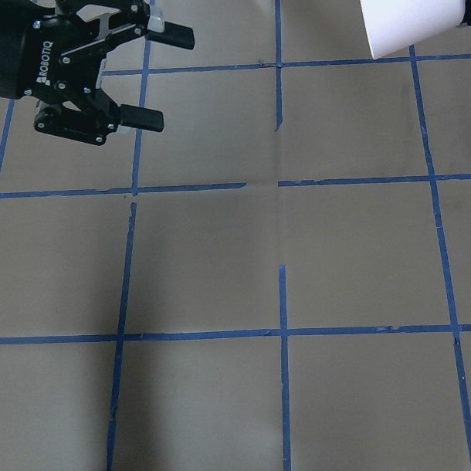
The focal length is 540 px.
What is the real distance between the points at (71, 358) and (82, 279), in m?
0.119
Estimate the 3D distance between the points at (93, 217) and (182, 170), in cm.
16.4
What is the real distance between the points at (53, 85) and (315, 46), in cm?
66.1
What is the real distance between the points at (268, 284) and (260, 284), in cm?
1.2
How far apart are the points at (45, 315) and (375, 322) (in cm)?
49.2
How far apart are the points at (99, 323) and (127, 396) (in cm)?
11.5
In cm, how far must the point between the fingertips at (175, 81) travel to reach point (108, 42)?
7.2
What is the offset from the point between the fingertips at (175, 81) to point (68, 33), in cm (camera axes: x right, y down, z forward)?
-6.7, -2.2, -6.1
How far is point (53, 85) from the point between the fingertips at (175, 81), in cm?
9.5
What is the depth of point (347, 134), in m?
0.914
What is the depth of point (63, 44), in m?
0.393
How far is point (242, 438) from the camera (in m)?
0.727
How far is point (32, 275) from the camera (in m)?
0.838
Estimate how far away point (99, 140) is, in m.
0.468
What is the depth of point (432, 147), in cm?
89.9
